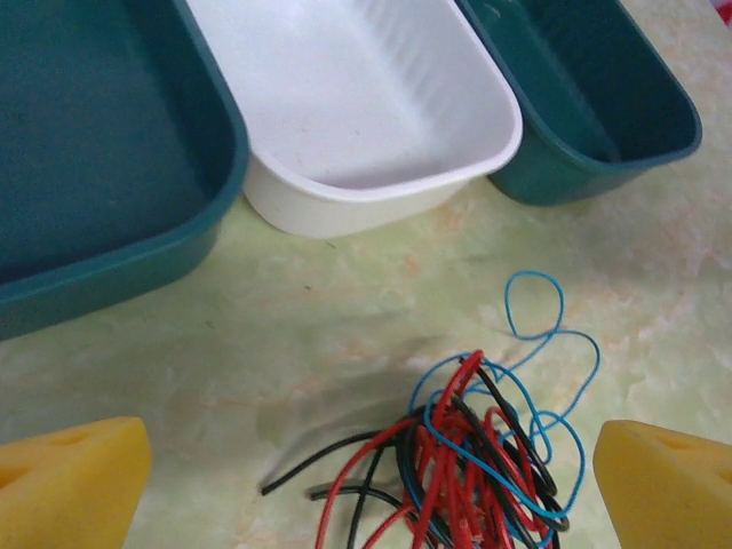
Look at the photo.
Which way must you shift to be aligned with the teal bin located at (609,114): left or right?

right

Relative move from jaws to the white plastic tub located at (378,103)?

0.002 metres right; 0.025 metres up; 0.257 metres forward

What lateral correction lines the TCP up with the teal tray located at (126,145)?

0.129 metres left

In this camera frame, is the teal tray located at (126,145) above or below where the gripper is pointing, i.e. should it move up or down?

up

